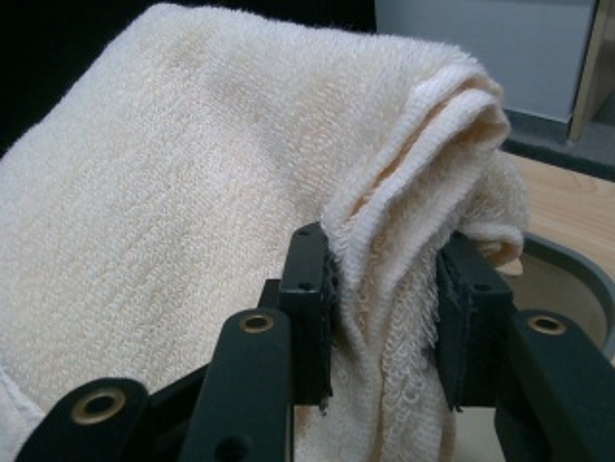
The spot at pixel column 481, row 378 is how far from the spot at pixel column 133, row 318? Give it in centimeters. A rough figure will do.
Close to 9 centimeters.
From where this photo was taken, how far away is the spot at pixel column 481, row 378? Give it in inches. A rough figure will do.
About 3 inches.
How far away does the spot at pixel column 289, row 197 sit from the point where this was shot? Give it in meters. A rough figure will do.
That's 0.11 meters.
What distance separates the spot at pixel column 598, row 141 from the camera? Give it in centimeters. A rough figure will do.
The depth is 120 centimeters.
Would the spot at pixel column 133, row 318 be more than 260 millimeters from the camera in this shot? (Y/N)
N.
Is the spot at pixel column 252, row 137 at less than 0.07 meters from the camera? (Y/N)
N.
